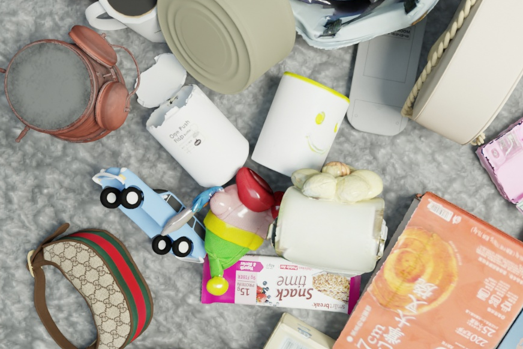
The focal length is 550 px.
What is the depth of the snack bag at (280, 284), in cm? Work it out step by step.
Opposite edges: (202, 277), (359, 288)
Actual span ≈ 19.5 cm
Span in the image = √((359 − 202)² + (288 − 277)²) = 157 px
Distance from the camera = focal length × actual span ÷ span in the image = 550 × 19.5 ÷ 157 = 68.3 cm
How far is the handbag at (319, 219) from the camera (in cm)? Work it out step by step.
Opposite edges: (269, 229), (388, 229)
Actual span ≈ 12.9 cm
Span in the image = 388 − 269 = 119 px
Distance from the camera = focal length × actual span ÷ span in the image = 550 × 12.9 ÷ 119 = 59.6 cm
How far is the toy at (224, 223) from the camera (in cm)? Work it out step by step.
Opposite edges: (248, 168), (214, 295)
Actual span ≈ 15.0 cm
Span in the image = √((248 − 214)² + (295 − 168)²) = 131 px
Distance from the camera = focal length × actual span ÷ span in the image = 550 × 15.0 ÷ 131 = 63.0 cm
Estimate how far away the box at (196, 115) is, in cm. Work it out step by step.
Opposite edges: (142, 72), (233, 177)
Actual span ≈ 16.2 cm
Span in the image = √((233 − 142)² + (177 − 72)²) = 139 px
Distance from the camera = focal length × actual span ÷ span in the image = 550 × 16.2 ÷ 139 = 64.1 cm
